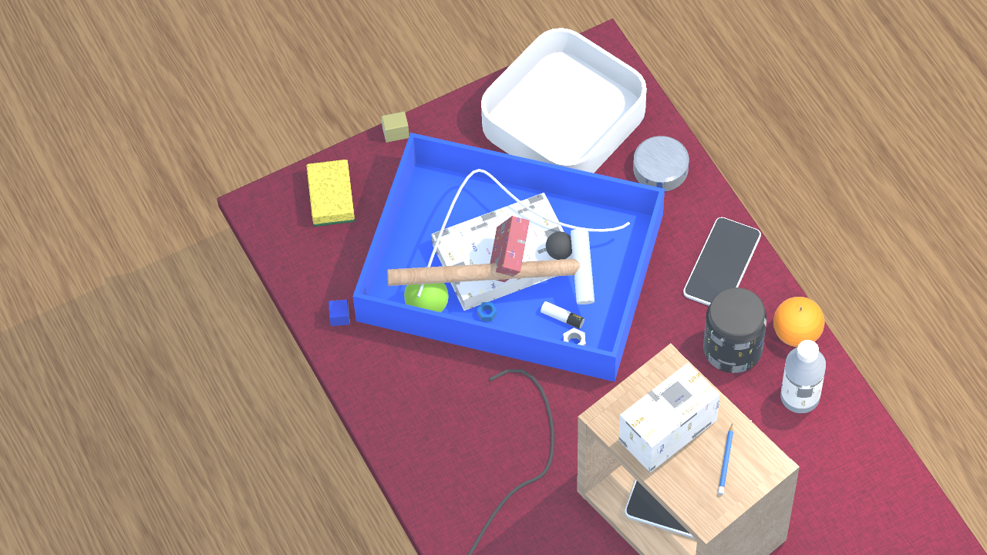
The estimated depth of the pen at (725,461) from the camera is 3.47 m.
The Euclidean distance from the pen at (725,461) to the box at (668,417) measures 0.11 m.
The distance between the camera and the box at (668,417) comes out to 3.43 m.
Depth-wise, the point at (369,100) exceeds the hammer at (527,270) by 1.04 m.
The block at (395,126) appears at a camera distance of 4.01 m.
